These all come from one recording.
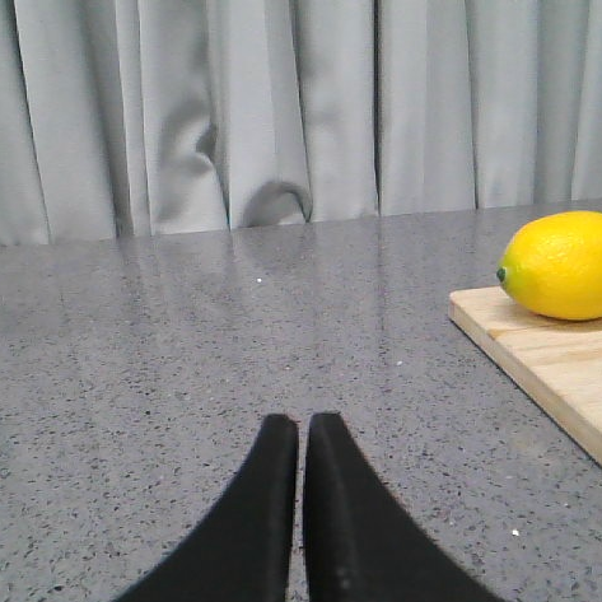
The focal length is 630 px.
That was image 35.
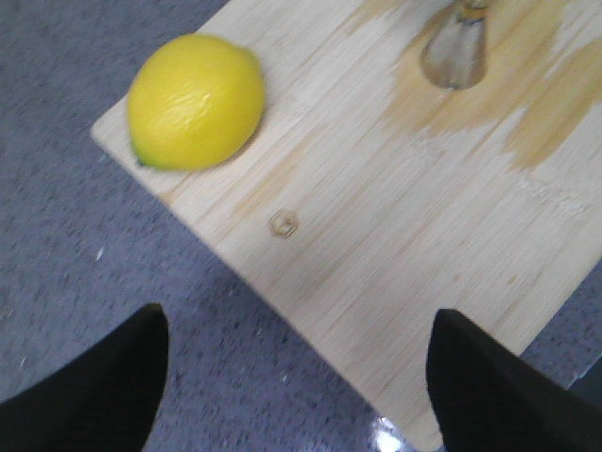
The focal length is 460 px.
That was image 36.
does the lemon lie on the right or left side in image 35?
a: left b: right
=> b
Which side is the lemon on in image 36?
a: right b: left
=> b
